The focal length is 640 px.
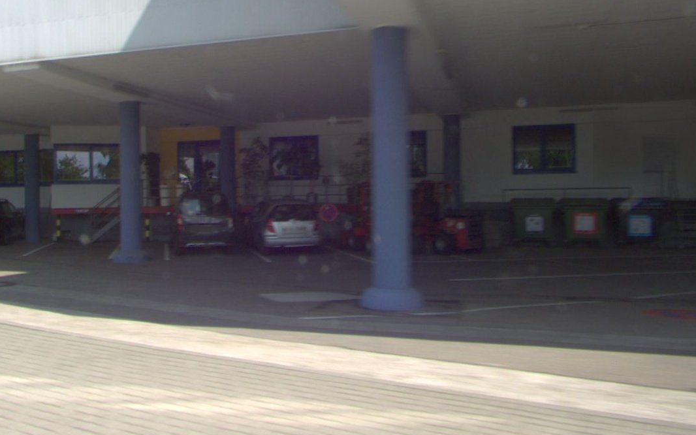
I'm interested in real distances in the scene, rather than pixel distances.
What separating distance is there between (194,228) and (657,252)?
13.0 meters

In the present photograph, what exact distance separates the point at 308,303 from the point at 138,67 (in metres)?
6.69

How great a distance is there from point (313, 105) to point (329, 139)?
4.18 metres

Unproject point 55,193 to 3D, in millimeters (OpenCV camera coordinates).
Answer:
(-11336, -893, 23835)

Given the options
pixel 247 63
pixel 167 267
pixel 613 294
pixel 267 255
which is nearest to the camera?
pixel 613 294

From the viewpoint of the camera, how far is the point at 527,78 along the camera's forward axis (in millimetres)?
16101

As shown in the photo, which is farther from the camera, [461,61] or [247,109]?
[247,109]

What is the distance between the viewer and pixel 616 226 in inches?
789

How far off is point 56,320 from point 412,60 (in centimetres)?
791

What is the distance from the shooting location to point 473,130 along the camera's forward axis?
22807 mm

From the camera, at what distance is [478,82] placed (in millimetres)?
16599

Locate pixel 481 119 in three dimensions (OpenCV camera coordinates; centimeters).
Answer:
(456, -326, 2270)

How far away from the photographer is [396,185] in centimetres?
999

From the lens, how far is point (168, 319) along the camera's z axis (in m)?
8.42

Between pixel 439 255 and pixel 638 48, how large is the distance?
7210 millimetres

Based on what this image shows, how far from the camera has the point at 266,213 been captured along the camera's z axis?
18.2m

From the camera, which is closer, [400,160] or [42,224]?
[400,160]

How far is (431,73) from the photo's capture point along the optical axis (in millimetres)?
13856

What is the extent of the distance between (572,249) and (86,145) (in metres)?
17.8

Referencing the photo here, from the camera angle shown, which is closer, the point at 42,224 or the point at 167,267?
the point at 167,267

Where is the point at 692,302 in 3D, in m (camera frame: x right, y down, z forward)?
(5.50, 1.30, 11.02)

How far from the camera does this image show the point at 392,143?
9.94 metres

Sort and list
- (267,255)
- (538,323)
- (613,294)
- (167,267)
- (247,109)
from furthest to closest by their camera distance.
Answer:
(247,109), (267,255), (167,267), (613,294), (538,323)
